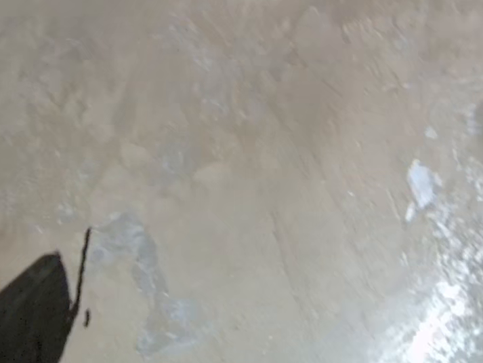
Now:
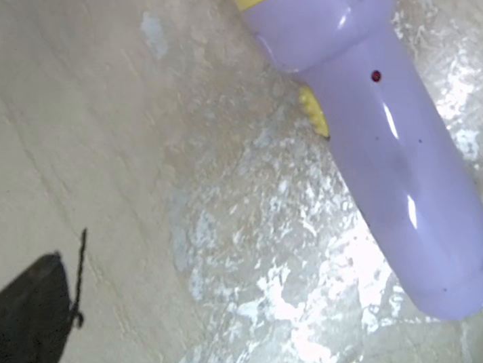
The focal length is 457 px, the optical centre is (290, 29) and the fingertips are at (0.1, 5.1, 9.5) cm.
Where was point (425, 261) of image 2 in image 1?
out of view
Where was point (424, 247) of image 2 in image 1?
out of view
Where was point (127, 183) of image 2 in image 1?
[374, 319]
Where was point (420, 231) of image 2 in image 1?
out of view
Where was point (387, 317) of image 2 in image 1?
out of view
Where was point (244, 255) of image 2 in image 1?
out of view
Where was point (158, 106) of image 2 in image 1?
[414, 251]
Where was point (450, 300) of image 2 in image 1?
out of view
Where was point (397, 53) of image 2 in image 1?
out of view
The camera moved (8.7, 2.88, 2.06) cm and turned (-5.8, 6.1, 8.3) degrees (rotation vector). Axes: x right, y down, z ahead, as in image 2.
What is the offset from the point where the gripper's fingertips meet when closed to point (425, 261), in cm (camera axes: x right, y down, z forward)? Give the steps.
Same point in image 1: out of view, so can't triangulate
Depth ~ 13.6 cm
Right of the camera ~ 4.0 cm
Down from the camera ~ 6.4 cm
From the fingertips = (right, down, depth) - fingertips = (4.0, 6.4, 13.6) - (0.1, 5.1, 9.5) = (3.9, 1.3, 4.1) cm
Would the fingertips close on that exact spot? no
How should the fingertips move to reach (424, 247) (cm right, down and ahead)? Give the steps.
Same point in image 1: out of view, so can't triangulate
Depth ~ 13.6 cm
Right of the camera ~ 4.0 cm
Down from the camera ~ 6.0 cm
From the fingertips = (right, down, depth) - fingertips = (4.0, 6.0, 13.6) - (0.1, 5.1, 9.5) = (3.9, 0.9, 4.1) cm
Would the fingertips close on that exact spot? no
